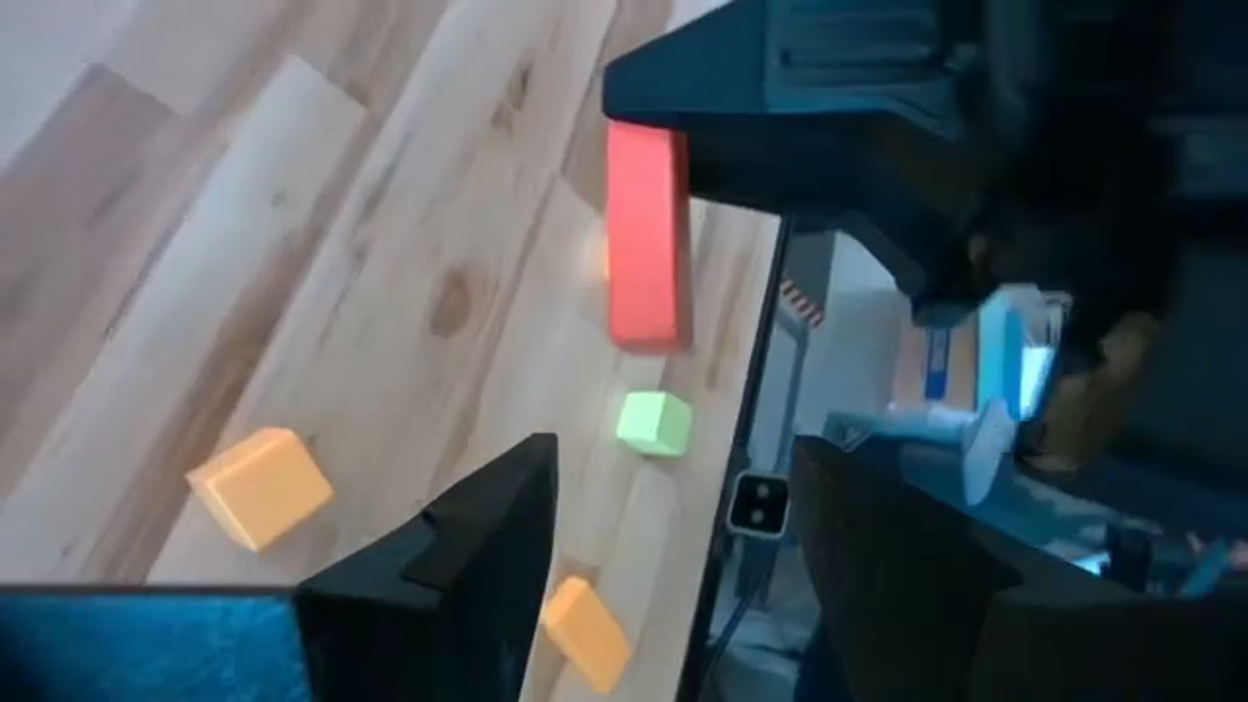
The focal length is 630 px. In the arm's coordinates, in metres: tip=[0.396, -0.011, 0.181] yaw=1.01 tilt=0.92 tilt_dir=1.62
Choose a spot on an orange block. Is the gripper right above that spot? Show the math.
Orange block: pixel (262, 488)
Spot straight below the gripper: (310, 450)
Error right in the picture ≈ -0.014 m
Error up in the picture ≈ -0.013 m
Picture right, in the arm's axes = (cos(yaw), sin(yaw)) = (cos(1.01), sin(1.01)) = (0.532, 0.847)
Picture up, in the arm's axes = (-sin(yaw), cos(yaw)) = (-0.847, 0.532)
Move = error right × picture right + error up × picture up = -0.014 × (0.532, 0.847) + (-0.013) × (-0.847, 0.532) = (0.004, -0.019) m
New position = tip + move = (0.396, -0.011) + (0.004, -0.019) = (0.400, -0.030) m
Length of the move = √(0.004² + (-0.019)²) = 0.019 m
Lined up (within 0.02 m)? 0.019 < 0.02, so yes
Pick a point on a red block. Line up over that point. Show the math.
Red block: pixel (648, 153)
Spot straight below the gripper: (310, 450)
Error right in the picture ≈ 0.010 m
Error up in the picture ≈ 0.065 m
Picture right, in the arm's axes = (cos(yaw), sin(yaw)) = (cos(1.01), sin(1.01)) = (0.532, 0.847)
Picture up, in the arm's axes = (-sin(yaw), cos(yaw)) = (-0.847, 0.532)
Move = error right × picture right + error up × picture up = 0.010 × (0.532, 0.847) + 0.065 × (-0.847, 0.532) = (-0.050, 0.043) m
New position = tip + move = (0.396, -0.011) + (-0.050, 0.043) = (0.346, 0.032) m
Length of the move = √((-0.050)² + 0.043²) = 0.066 m
Lined up to begin with (within 0.02 m)? 0.066 ≥ 0.02, so no
